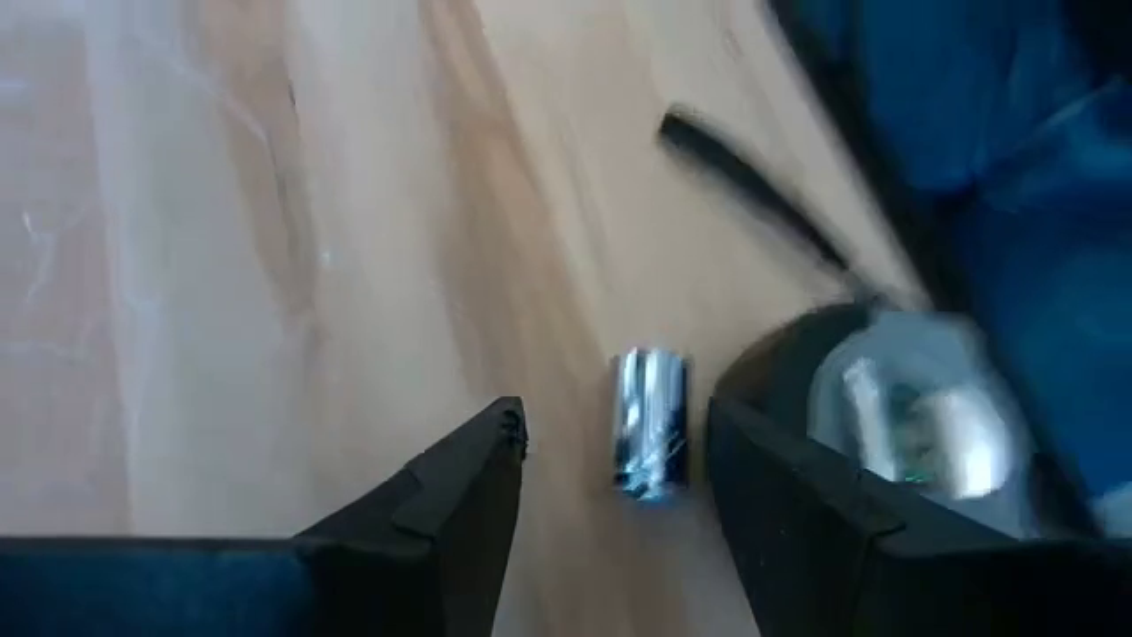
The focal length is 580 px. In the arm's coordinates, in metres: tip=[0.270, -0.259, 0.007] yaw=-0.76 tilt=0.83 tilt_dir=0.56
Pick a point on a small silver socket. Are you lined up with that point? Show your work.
Small silver socket: pixel (646, 422)
Going straight down, the gripper lands at: (619, 425)
Error right in the picture ≈ 0.005 m
Error up in the picture ≈ 0.001 m
Picture right, in the arm's axes = (cos(yaw), sin(yaw)) = (cos(-0.76), sin(-0.76)) = (0.725, -0.689)
Picture up, in the arm's axes = (-sin(yaw), cos(yaw)) = (0.689, 0.725)
Move = error right * picture right + error up * picture up = 0.005 * (0.725, -0.689) + 0.001 * (0.689, 0.725) = (0.004, -0.003) m
Target = tip + move = (0.270, -0.259) + (0.004, -0.003) = (0.274, -0.262) m
Distance to move = sqrt(0.004^2 + (-0.003)^2) = 0.005 m
Lined up (within 0.02 m)? 0.005 < 0.02, so yes
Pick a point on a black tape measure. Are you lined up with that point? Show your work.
Black tape measure: pixel (902, 425)
Going straight down, the gripper lands at: (619, 425)
Error right in the picture ≈ 0.048 m
Error up in the picture ≈ -0.001 m
Picture right, in the arm's axes = (cos(yaw), sin(yaw)) = (cos(-0.76), sin(-0.76)) = (0.725, -0.689)
Picture up, in the arm's axes = (-sin(yaw), cos(yaw)) = (0.689, 0.725)
Move = error right * picture right + error up * picture up = 0.048 * (0.725, -0.689) + (-0.001) * (0.689, 0.725) = (0.034, -0.034) m
Target = tip + move = (0.270, -0.259) + (0.034, -0.034) = (0.304, -0.293) m
Distance to move = sqrt(0.034^2 + (-0.034)^2) = 0.048 m
Lined up (within 0.02 m)? 0.048 >= 0.02, so no
